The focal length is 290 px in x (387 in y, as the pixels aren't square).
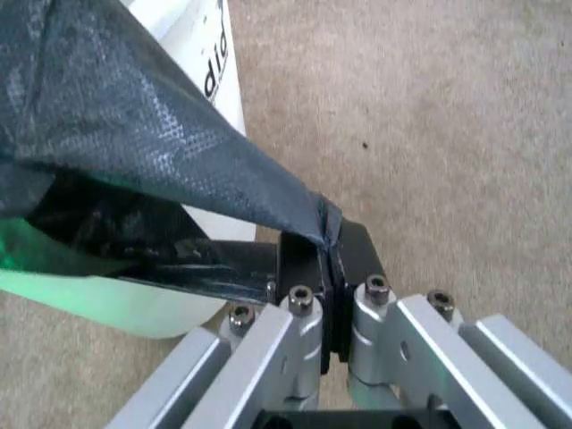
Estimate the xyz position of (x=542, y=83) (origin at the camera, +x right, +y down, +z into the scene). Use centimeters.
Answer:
(36.5, -14.0, 40.4)

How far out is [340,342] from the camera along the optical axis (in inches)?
4.02

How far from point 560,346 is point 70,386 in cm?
52.7

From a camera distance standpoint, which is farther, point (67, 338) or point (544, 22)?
point (544, 22)

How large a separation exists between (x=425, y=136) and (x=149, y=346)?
1.319 ft

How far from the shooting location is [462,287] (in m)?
0.320

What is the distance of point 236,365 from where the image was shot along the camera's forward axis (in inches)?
2.56

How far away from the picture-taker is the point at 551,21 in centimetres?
44.1

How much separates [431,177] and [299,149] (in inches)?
6.81

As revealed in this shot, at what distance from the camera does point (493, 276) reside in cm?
32.1

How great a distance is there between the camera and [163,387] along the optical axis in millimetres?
63

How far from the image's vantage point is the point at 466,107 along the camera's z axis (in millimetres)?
402

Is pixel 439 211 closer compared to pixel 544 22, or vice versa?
pixel 439 211

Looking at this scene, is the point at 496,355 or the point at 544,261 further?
the point at 544,261

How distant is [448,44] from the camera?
0.444 meters

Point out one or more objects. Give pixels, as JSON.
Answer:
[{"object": "bag", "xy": [133, 134]}]

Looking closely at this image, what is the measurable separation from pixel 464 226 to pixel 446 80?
17.7 centimetres

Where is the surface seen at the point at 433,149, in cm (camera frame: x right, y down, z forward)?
(20.1, -6.6, 38.3)
